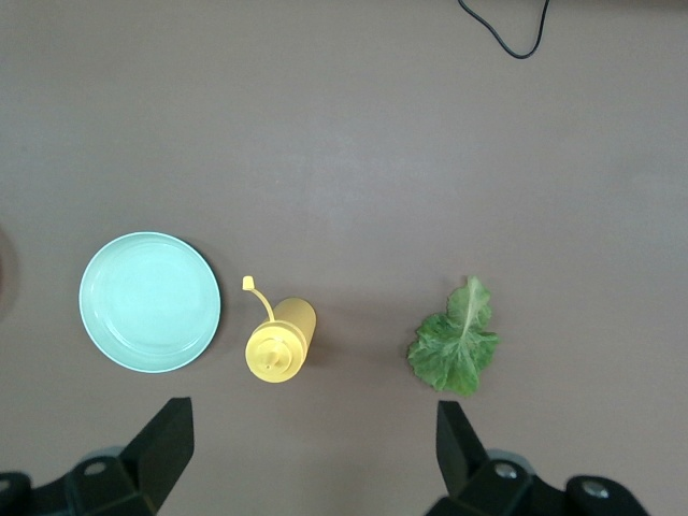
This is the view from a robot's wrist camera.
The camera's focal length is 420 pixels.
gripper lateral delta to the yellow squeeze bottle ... Left by 5.7 cm
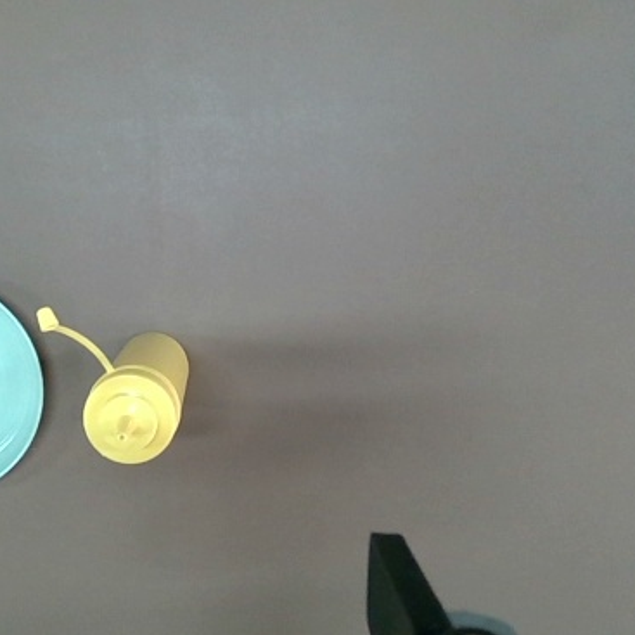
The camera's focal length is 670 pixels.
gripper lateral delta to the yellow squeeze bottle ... Left by 4.2 cm
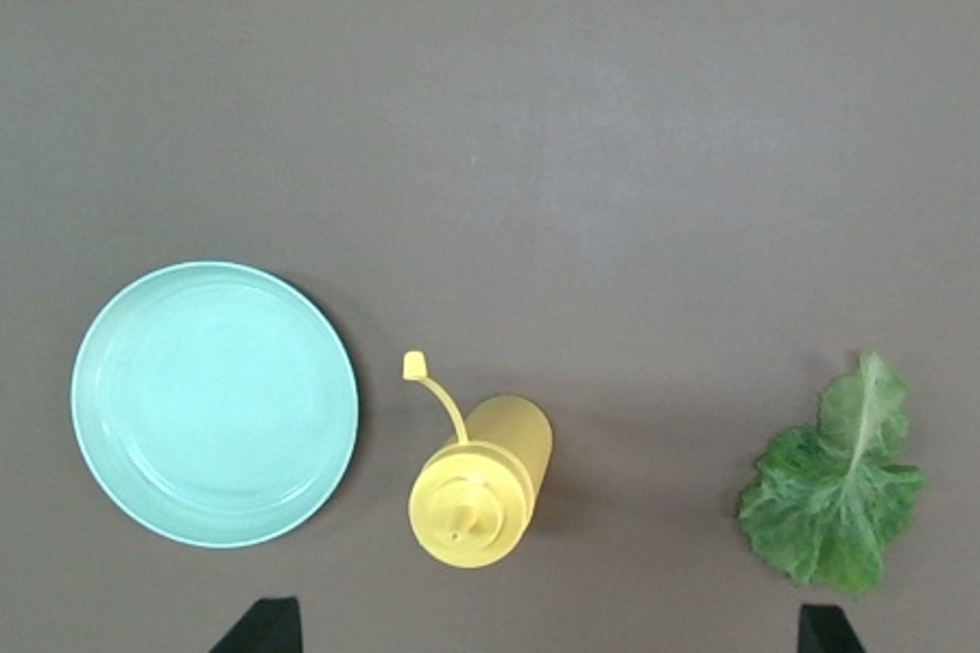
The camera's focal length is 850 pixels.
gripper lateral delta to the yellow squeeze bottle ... Left by 5.7 cm
